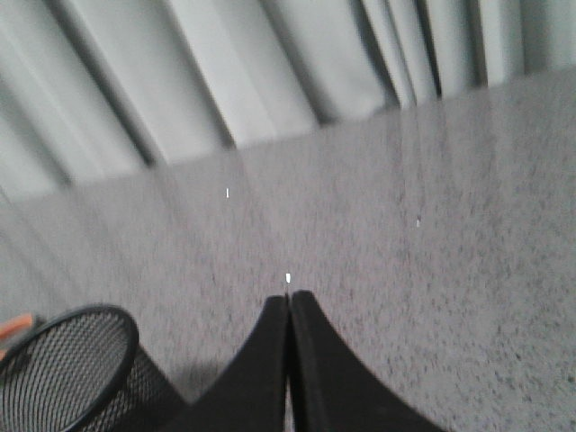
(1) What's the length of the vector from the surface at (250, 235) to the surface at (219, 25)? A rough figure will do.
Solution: 29 cm
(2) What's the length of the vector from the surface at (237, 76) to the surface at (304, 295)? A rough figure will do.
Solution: 53 cm
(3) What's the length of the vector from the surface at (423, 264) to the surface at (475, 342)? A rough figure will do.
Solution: 8 cm
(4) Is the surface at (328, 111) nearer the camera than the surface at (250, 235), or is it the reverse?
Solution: The surface at (250, 235)
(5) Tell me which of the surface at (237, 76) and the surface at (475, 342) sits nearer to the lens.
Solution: The surface at (475, 342)
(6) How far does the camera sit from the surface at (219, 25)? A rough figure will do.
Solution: 56 cm
